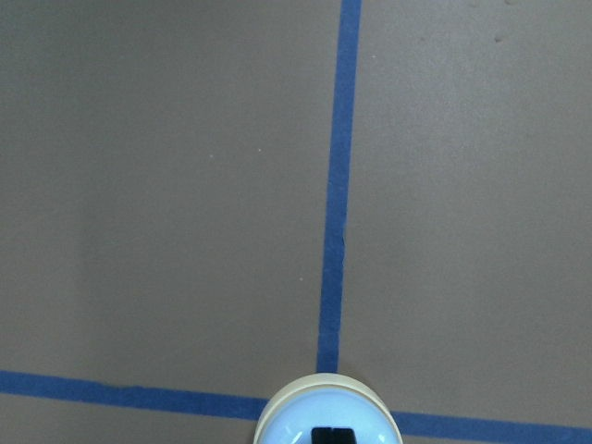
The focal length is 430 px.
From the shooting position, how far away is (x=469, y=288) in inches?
8.18

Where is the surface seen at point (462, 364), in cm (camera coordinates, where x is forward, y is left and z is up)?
(20.4, -8.0, -6.9)

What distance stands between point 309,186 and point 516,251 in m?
0.107

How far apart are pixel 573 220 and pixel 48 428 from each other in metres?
0.275

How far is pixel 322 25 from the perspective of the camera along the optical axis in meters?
0.222

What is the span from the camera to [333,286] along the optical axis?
0.209m

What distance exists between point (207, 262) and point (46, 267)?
0.080m

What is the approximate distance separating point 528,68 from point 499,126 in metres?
0.035

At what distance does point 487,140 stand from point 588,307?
0.311 ft

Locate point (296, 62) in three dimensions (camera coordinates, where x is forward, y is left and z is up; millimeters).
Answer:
(220, 0, 82)

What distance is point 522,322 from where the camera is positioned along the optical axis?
0.206 meters

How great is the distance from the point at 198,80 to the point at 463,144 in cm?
13.9

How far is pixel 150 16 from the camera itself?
8.81 inches

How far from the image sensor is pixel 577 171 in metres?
0.213

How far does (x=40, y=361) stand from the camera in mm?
208

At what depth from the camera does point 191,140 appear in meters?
0.217

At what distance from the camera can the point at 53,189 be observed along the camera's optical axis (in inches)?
8.48

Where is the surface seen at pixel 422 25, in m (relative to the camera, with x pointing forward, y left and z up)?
(0.222, -0.066, 0.101)
